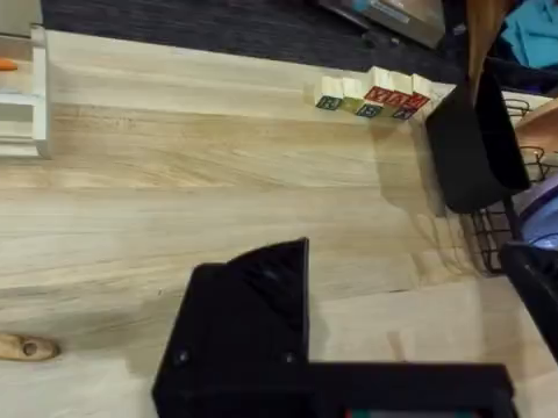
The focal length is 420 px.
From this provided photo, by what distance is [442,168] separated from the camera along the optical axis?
0.54 metres

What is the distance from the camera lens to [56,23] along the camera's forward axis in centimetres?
142.5

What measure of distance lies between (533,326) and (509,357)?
0.217 ft

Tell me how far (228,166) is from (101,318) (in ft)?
0.66

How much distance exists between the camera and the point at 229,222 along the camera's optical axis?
0.47 m

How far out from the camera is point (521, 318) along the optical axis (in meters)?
0.56

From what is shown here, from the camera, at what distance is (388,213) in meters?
0.54

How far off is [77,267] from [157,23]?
1.39 meters

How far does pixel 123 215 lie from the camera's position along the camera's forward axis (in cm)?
43.1

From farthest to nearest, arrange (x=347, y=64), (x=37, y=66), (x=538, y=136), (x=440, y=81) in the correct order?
1. (x=440, y=81)
2. (x=347, y=64)
3. (x=538, y=136)
4. (x=37, y=66)

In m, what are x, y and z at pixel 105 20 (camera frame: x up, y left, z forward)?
(0.641, 0.586, 1.493)

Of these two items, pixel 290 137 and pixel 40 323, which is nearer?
pixel 40 323

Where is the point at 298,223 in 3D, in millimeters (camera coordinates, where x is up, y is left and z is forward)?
(-17, -23, 493)

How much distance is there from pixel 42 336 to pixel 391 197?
0.41 meters

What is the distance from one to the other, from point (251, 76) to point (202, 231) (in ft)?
0.71

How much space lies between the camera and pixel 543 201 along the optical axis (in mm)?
511

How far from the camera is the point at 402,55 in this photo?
1979 mm

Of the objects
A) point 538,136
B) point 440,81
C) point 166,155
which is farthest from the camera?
point 440,81

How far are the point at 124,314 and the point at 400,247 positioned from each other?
32.8 cm

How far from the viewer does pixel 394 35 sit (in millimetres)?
1990

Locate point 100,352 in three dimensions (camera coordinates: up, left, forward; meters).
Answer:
(-0.126, 0.156, 0.384)

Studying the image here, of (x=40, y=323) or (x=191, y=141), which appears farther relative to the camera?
(x=191, y=141)
